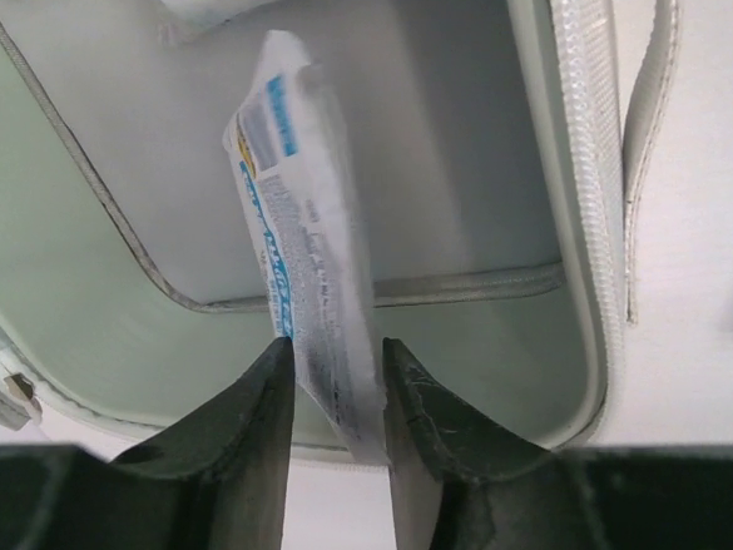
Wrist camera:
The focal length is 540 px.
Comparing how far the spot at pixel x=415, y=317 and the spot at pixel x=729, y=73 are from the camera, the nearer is the spot at pixel x=729, y=73.
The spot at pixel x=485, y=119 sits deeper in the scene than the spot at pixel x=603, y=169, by 2.9 inches.
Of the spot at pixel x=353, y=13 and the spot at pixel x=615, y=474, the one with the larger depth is the spot at pixel x=353, y=13.
